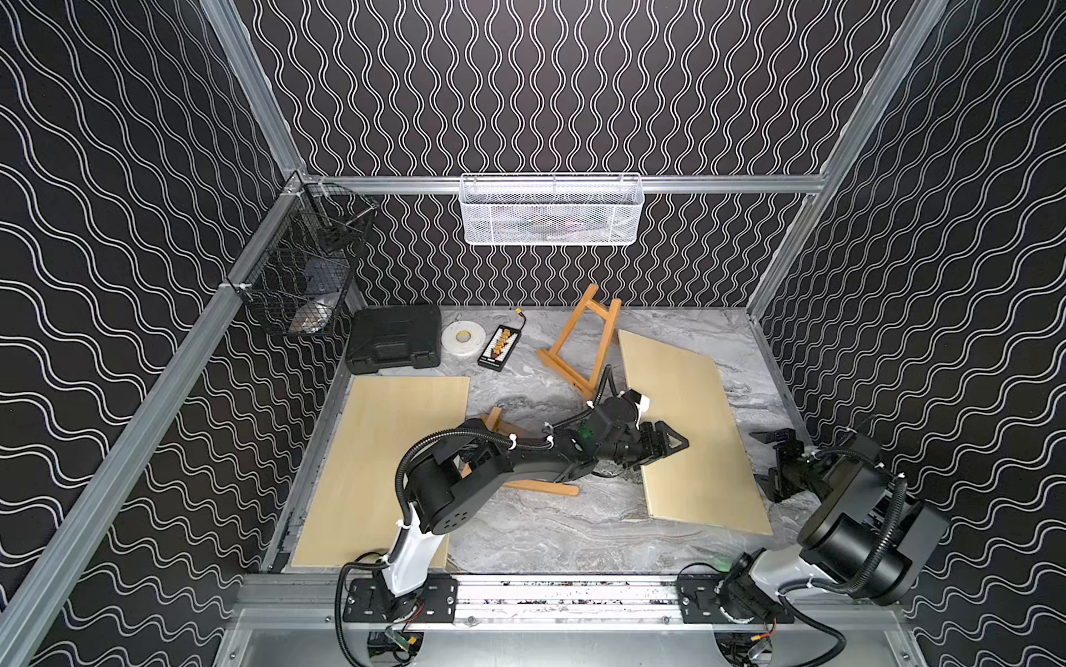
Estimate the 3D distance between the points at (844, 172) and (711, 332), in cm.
46.9
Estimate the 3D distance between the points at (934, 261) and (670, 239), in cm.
53.3
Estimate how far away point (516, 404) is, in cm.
102.8
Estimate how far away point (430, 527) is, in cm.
50.6
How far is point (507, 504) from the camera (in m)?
0.876
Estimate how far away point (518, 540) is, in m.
0.833
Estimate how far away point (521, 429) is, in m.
0.965
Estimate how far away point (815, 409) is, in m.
0.993
